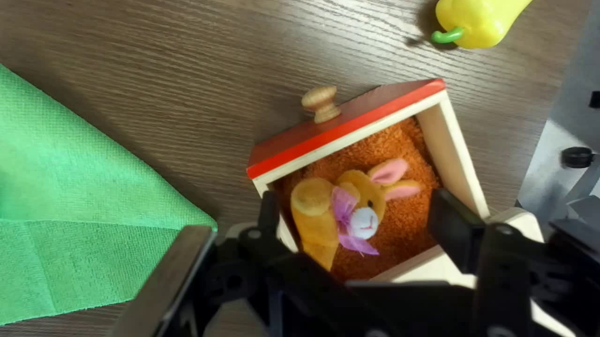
What is the Euclidean distance between the pulled-out drawer at pixel column 347, row 126 and the spot at pixel column 12, row 87?
Answer:
22.4 cm.
How far is the spot at pixel column 66, row 22 from the spot at pixel column 304, row 129?
Answer:
18.6 cm.
Tell me how far into the scene the spot at pixel column 269, row 44 sits, measured from the camera.
Answer:
26.4 cm.
